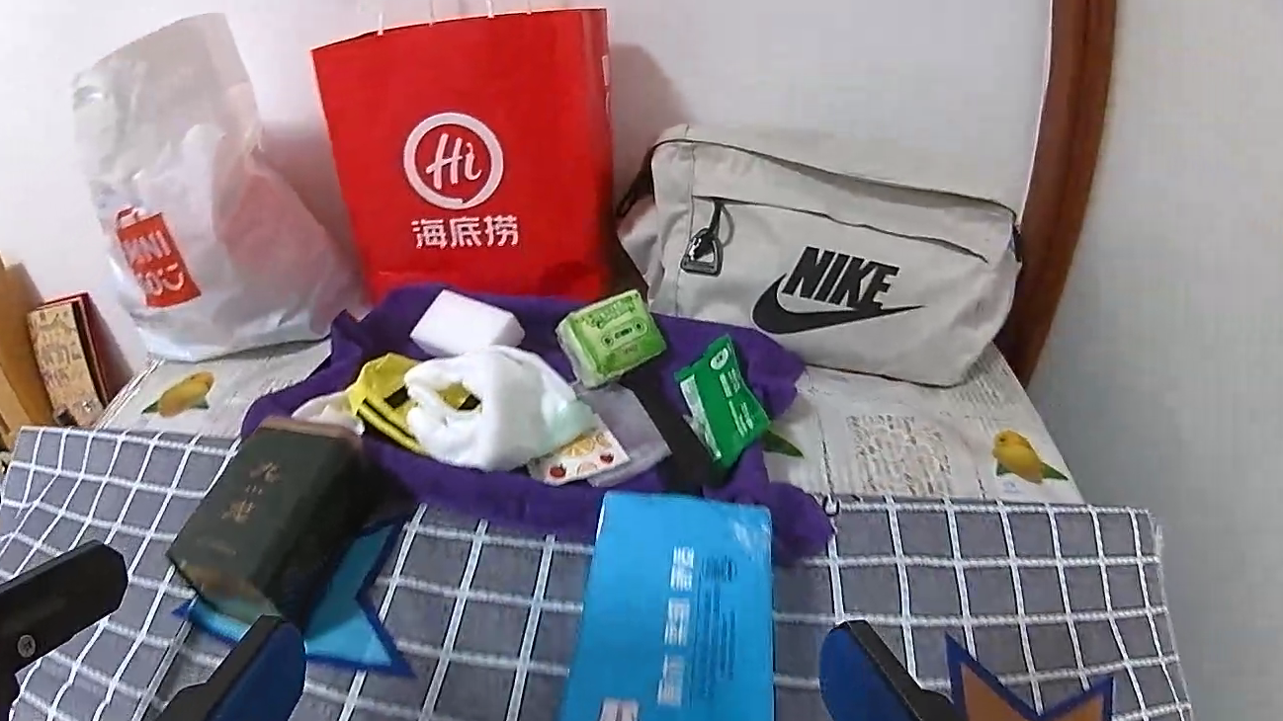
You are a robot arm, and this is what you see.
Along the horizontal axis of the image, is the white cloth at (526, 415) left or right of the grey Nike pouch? left
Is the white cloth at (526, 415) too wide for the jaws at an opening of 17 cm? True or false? false
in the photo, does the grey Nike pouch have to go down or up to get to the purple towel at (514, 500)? down
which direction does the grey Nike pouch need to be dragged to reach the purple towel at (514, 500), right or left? left
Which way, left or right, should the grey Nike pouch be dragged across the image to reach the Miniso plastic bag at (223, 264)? left
